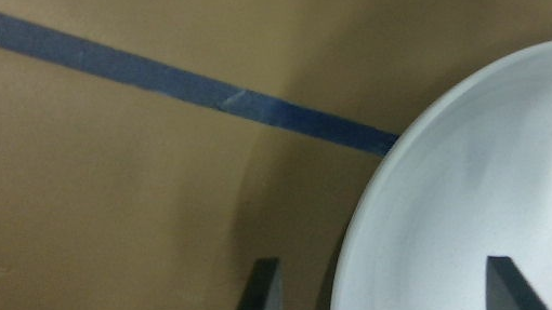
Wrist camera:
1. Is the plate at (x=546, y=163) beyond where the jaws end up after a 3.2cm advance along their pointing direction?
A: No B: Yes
B
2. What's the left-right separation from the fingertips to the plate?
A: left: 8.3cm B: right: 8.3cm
B
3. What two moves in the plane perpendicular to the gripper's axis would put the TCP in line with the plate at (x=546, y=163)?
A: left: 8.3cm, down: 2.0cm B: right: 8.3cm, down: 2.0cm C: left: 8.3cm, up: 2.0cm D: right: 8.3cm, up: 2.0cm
D
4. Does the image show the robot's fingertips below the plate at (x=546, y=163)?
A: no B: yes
B
